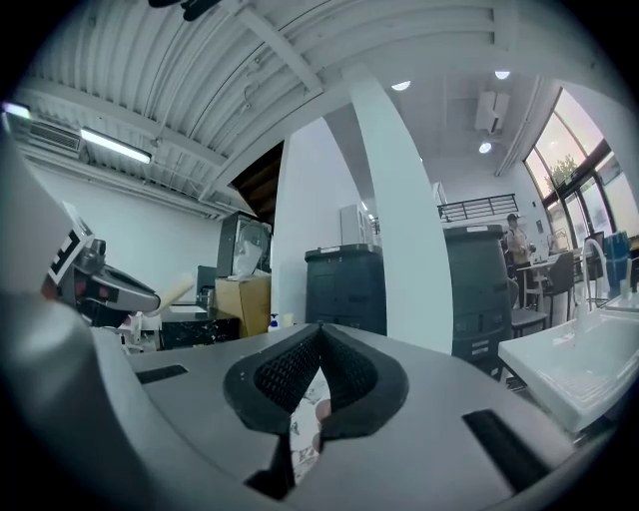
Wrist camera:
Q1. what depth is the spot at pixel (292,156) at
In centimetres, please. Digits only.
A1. 139.8

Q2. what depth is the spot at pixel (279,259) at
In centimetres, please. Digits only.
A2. 112.2

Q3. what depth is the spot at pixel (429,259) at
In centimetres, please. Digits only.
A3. 42.1

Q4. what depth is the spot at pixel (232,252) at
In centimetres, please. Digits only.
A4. 168.2

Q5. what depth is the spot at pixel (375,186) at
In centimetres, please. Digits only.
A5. 56.0

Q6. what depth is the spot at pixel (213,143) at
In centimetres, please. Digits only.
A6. 159.7

